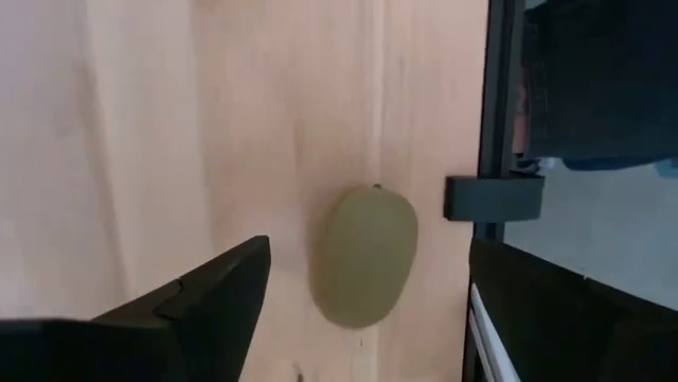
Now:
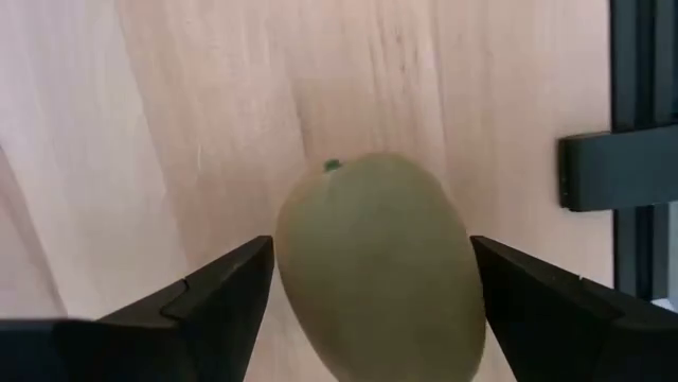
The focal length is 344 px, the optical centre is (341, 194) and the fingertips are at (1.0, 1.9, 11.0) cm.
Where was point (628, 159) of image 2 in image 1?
[483, 194]
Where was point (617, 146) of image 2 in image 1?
[481, 187]
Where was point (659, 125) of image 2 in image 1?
[503, 177]
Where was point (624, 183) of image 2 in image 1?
[480, 207]
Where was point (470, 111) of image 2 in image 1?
[398, 157]
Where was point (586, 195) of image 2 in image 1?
[458, 212]
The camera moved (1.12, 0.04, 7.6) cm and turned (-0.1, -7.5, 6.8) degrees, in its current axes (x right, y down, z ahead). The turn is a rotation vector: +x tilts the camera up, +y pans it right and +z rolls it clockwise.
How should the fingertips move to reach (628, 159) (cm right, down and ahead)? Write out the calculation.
Same point in image 1: (483, 194)
Lens distortion: small
Without the rotation = (483, 194) rotated by (0.1, 7.5, -6.8) degrees = (538, 173)
Parallax in x = 538 - 628 = -90 px
Pixels from centre = 538 - 341 = 197 px
Depth = (focal length × move right - pixels from centre × move ahead) / parallax = (344 × 1.12 - 197 × 7.6) / (-90) = (385.28 - 1497.2) / (-90) = -1111.92 / (-90) = 12.4 cm
Right of the camera ≈ 10.5 cm
Down from the camera ≈ -1.3 cm
From the fingertips = (right, down, depth) - fingertips = (10.5, -1.3, 12.4) - (1.0, 1.9, 11.0) = (9.5, -3.2, 1.4) cm
Between the fingers? no
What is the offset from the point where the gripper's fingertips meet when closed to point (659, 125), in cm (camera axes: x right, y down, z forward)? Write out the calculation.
Same point in image 1: (503, 177)
Lens distortion: small
Without the rotation = (503, 177) rotated by (0.1, 7.5, -6.8) degrees = (558, 152)
Parallax in x = 558 - 659 = -101 px
Pixels from centre = 558 - 341 = 217 px
Depth = (focal length × move right - pixels from centre × move ahead) / parallax = (344 × 1.12 - 217 × 7.6) / (-101) = (385.28 - 1649.2) / (-101) = -1263.92 / (-101) = 12.5 cm
Right of the camera = (x - centre x) × depth / focal length = (659 - 341) × 12.5 / 344 = 11.6 cm
Down from the camera = (y - centre y) × depth / focal length = (125 - 194) × 12.5 / 344 = -2.5 cm
From the fingertips = (right, down, depth) - fingertips = (11.6, -2.5, 12.5) - (1.0, 1.9, 11.0) = (10.6, -4.4, 1.5) cm
Between the fingers? no
